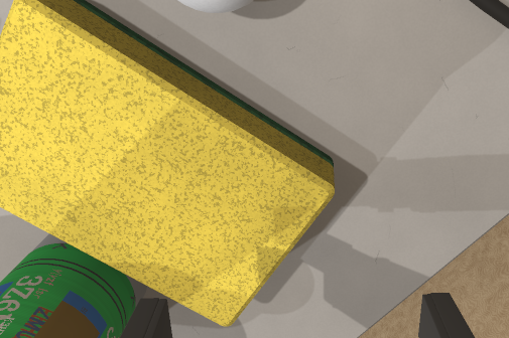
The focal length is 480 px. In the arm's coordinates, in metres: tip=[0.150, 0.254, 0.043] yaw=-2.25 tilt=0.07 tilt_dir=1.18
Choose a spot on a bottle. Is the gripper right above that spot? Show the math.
Bottle: pixel (48, 330)
Spot straight below the gripper: (302, 229)
Gap right in the picture ≈ -0.078 m
Gap up in the picture ≈ -0.021 m
Picture right, in the arm's axes = (cos(yaw), sin(yaw)) = (cos(-2.25), sin(-2.25)) = (-0.628, -0.778)
Picture up, in the arm's axes = (-sin(yaw), cos(yaw)) = (0.778, -0.628)
Move = gap right * picture right + gap up * picture up = -0.078 * (-0.628, -0.778) + (-0.021) * (0.778, -0.628) = (0.033, 0.074) m
Target = tip + move = (0.150, 0.254) + (0.033, 0.074) = (0.183, 0.328) m
Length of the move = sqrt(0.033^2 + 0.074^2) = 0.081 m
Lined up (within 0.02 m)? 0.081 >= 0.02, so no
